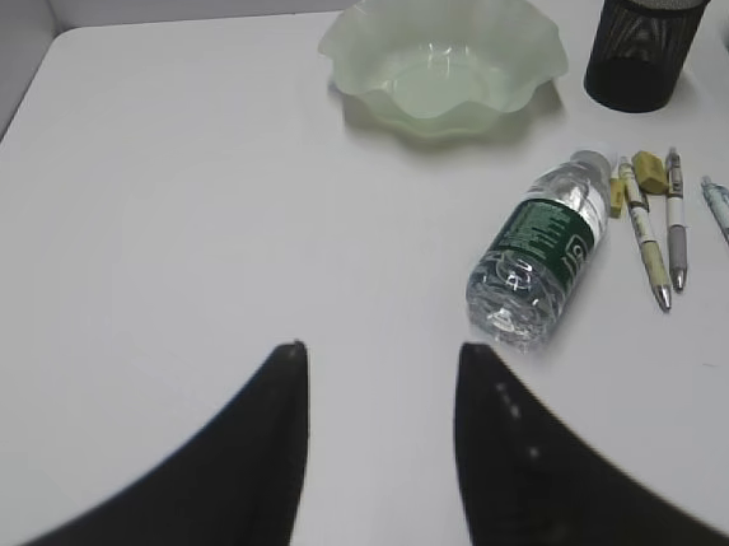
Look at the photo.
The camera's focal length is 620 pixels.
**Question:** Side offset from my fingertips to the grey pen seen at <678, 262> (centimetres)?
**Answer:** Around 20.9 centimetres right.

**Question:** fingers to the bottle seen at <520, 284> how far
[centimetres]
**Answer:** 26.7 centimetres away.

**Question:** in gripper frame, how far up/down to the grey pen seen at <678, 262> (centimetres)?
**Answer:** Shift 10.7 centimetres down.

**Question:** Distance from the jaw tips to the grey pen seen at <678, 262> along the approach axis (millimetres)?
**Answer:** Close to 296 millimetres.

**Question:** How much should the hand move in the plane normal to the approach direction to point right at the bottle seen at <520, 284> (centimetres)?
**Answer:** It's 8.7 centimetres right and 9.3 centimetres down in the gripper's frame.

